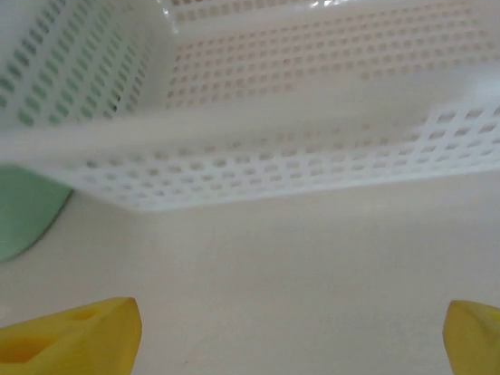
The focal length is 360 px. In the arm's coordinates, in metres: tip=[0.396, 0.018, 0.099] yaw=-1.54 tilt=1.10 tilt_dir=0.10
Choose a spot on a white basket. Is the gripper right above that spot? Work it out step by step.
White basket: pixel (254, 84)
Going straight down, the gripper lands at: (316, 371)
Error right in the image ≈ -0.039 m
Error up in the image ≈ 0.196 m
Image right, in the arm's axes = (cos(yaw), sin(yaw)) = (cos(-1.54), sin(-1.54)) = (0.031, -1.000)
Image up, in the arm's axes = (-sin(yaw), cos(yaw)) = (1.000, 0.031)
Move = error right · image right + error up · image up = -0.039 · (0.031, -1.000) + 0.196 · (1.000, 0.031) = (0.195, 0.045) m
Target = tip + move = (0.396, 0.018) + (0.195, 0.045) = (0.591, 0.063) m
Length of the move = √(0.195² + 0.045²) = 0.200 m
Lined up (within 0.02 m)? 0.200 ≥ 0.02, so no
